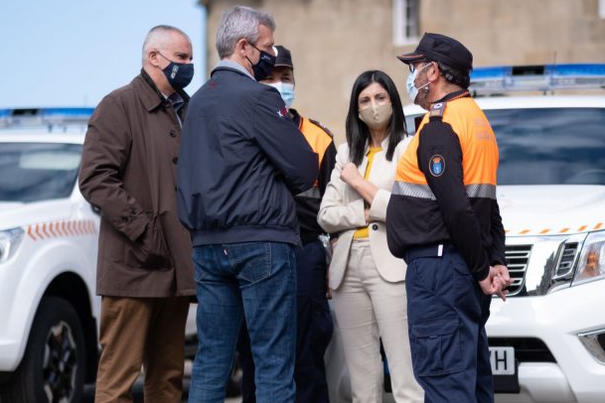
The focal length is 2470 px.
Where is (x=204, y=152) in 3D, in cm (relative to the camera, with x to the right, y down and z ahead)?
(-39, -20, 980)

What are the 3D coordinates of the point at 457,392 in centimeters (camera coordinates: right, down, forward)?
(59, 72, 935)

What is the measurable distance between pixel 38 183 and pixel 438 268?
7108 mm

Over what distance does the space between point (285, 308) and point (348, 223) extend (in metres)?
1.74

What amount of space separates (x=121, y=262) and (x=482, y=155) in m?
1.99

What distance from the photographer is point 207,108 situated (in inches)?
389

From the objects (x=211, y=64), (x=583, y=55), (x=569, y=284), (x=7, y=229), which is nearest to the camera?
(x=569, y=284)

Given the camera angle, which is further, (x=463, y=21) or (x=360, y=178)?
(x=463, y=21)

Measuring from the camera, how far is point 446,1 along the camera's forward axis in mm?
41598

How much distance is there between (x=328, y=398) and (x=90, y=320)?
13.5 feet

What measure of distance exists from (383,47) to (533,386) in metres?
32.8

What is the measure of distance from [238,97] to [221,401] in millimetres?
1267

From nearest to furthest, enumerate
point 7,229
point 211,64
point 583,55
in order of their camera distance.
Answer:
point 7,229 < point 583,55 < point 211,64

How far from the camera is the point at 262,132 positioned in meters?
9.66

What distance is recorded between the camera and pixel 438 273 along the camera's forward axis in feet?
31.0

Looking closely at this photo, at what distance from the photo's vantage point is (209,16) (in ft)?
167

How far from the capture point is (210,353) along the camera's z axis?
32.8 ft

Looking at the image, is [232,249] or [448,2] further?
[448,2]

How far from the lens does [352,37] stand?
44885 millimetres

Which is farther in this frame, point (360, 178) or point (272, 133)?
point (360, 178)

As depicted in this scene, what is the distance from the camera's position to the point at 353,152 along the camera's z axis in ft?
39.0

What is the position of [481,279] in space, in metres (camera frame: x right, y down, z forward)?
(0.69, 0.30, 9.50)

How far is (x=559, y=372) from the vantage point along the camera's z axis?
11.2 meters
